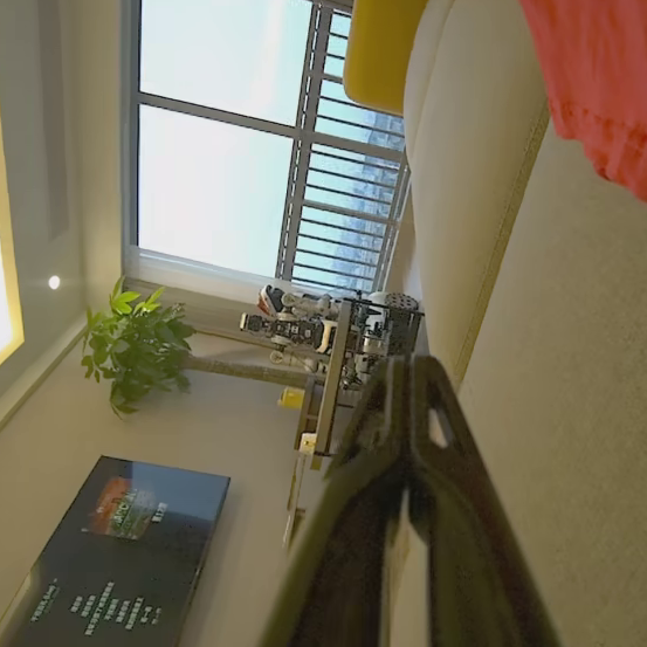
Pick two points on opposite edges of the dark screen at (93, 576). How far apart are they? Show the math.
True span ≈ 73.2 cm
Opposite edges: (38, 558), (188, 608)
Apparent span = √((188 - 38)² + (608 - 558)²) = 158 px
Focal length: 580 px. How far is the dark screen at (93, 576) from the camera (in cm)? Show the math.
Distance = focal length × true span / apparent span = 580 × 73.2 / 158 = 268.7 cm
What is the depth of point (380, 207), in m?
4.301
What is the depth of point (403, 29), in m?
2.666
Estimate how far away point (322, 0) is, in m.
3.473
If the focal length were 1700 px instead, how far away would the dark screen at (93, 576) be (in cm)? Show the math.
Distance = focal length × true span / apparent span = 1700 × 73.2 / 158 = 787.6 cm
